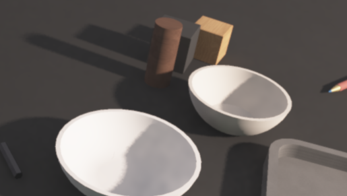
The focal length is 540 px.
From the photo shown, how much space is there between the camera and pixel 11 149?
38.5 cm

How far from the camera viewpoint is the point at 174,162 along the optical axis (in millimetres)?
390

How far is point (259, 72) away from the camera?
0.568 meters

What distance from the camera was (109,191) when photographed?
0.362 meters

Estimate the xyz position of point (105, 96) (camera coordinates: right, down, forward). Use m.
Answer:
(-0.059, -0.001, 0.470)

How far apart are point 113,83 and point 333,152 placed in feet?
0.646

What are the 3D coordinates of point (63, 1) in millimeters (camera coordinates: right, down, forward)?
(-128, -113, 629)

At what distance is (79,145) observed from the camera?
15.05 inches

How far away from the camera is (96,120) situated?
0.395 m

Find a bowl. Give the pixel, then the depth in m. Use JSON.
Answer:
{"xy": [127, 158], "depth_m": 0.396}

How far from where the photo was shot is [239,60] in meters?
0.583

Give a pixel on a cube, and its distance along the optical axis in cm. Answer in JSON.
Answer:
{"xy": [211, 40], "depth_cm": 55.0}

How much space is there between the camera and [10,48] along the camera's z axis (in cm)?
51.1

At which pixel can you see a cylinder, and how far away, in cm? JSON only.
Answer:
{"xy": [163, 52], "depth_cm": 48.1}
